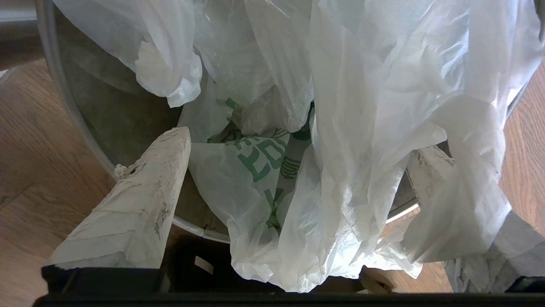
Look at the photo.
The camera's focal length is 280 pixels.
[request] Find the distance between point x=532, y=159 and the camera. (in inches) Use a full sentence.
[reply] The camera sees point x=532, y=159 at a depth of 20.8 in.
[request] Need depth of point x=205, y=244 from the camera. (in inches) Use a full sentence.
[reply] Point x=205, y=244 lies at roughly 23.9 in from the camera.
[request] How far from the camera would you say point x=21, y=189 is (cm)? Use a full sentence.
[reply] From the viewpoint of this photo, point x=21, y=189 is 51.6 cm away.
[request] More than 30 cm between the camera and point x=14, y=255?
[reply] yes
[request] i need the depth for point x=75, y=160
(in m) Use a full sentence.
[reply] The depth of point x=75, y=160 is 0.486 m.
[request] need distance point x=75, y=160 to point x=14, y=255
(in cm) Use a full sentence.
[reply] The distance of point x=75, y=160 from point x=14, y=255 is about 34.1 cm.
